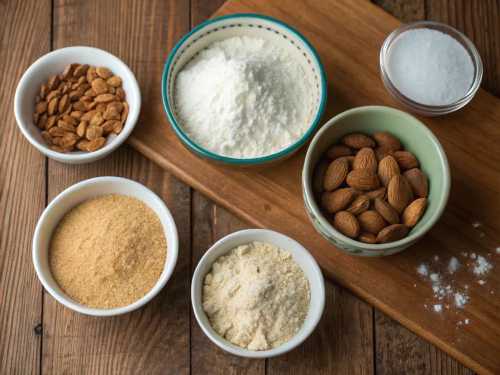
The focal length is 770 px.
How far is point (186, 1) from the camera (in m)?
0.65
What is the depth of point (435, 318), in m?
0.59
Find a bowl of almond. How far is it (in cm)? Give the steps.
Position in the image: (375, 181)
Opposite edges: (344, 251), (404, 112)
Span in pixels = √((404 - 344)² + (251 - 112)²) = 151 px
True span ≈ 11.1 cm
Distance = focal length × true span / span in pixels = 770 × 11.1 / 151 = 56.6 cm
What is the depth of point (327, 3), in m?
0.63
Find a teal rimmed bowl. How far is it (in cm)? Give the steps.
Position in the image: (241, 30)
Opposite edges: (163, 75), (323, 75)
Span in pixels = 323 - 163 = 160 px
True span ≈ 12.4 cm
Distance = focal length × true span / span in pixels = 770 × 12.4 / 160 = 59.7 cm
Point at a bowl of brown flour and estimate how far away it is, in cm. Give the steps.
Position in the image: (105, 246)
Opposite edges: (35, 268), (175, 225)
Span in pixels = √((175 - 35)² + (268 - 225)²) = 146 px
True span ≈ 11.1 cm
Distance = focal length × true span / span in pixels = 770 × 11.1 / 146 = 58.5 cm
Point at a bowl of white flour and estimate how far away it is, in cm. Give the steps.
Position in the image: (244, 90)
Opposite edges: (161, 87), (325, 95)
Span in pixels = √((325 - 161)² + (95 - 87)²) = 164 px
True span ≈ 12.4 cm
Distance = focal length × true span / span in pixels = 770 × 12.4 / 164 = 58.2 cm
